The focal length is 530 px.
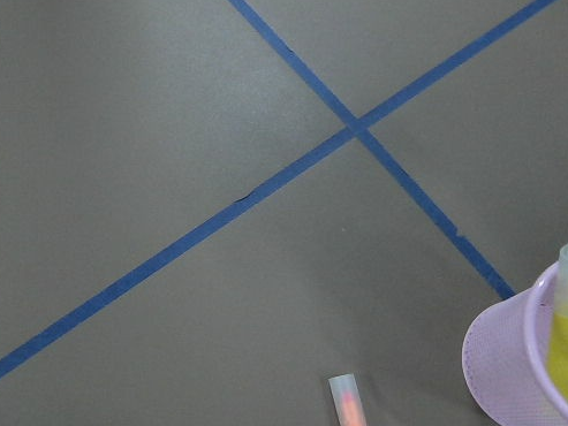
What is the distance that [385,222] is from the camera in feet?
1.195

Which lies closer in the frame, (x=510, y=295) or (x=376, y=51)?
(x=510, y=295)

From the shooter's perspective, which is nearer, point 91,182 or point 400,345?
point 400,345

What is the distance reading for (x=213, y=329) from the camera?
0.334m

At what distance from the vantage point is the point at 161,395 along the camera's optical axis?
319 mm

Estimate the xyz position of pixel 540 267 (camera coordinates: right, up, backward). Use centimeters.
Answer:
(16.8, -3.6, -35.6)

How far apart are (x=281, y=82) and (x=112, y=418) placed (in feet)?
0.850

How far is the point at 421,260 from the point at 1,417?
0.280 meters

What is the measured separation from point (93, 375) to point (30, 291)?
0.071 m

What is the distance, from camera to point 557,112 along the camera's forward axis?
0.400 m

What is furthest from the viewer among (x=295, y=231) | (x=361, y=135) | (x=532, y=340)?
(x=361, y=135)

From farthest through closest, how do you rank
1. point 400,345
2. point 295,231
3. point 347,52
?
point 347,52, point 295,231, point 400,345

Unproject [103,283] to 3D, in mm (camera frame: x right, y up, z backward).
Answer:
(-118, -46, -343)

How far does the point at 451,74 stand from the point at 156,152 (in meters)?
0.225

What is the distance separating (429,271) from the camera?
0.353 metres

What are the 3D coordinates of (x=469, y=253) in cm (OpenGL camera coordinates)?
(12.2, -2.7, -35.8)

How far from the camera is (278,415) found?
1.042 ft

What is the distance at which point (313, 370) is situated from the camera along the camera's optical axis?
1.075 feet

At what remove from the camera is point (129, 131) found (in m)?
0.384

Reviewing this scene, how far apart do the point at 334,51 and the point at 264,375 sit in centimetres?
24.5

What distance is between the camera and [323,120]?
39.1cm

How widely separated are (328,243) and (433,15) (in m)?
0.207
